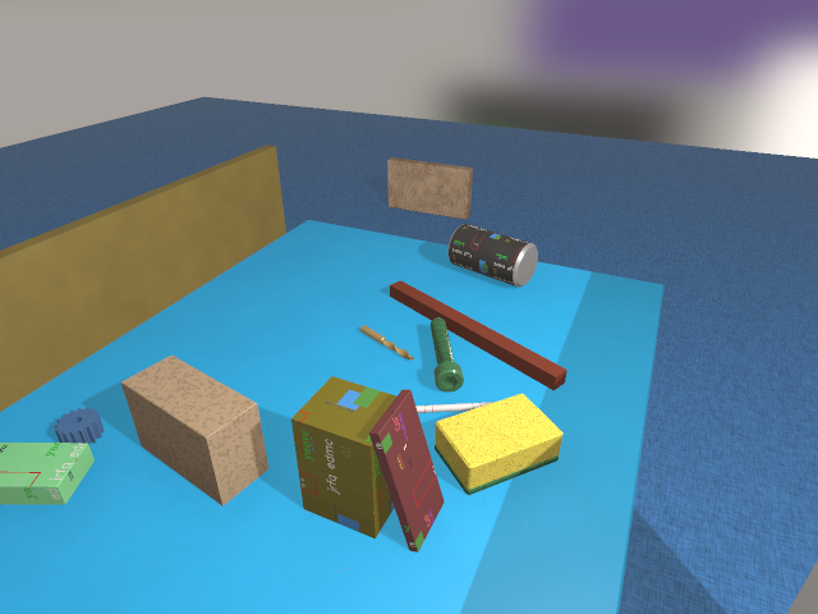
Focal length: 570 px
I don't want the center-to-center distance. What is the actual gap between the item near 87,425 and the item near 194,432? ~4.7 cm.
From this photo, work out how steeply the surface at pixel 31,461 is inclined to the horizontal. ~0 deg.
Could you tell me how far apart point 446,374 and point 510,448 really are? ~12.9 cm.
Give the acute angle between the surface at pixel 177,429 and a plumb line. ~0 deg.
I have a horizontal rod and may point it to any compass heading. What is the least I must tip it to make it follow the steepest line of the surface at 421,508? ~74 deg.
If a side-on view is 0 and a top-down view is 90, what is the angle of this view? ~31 deg.
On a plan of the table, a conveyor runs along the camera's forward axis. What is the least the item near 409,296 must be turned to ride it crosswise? ~48 deg.
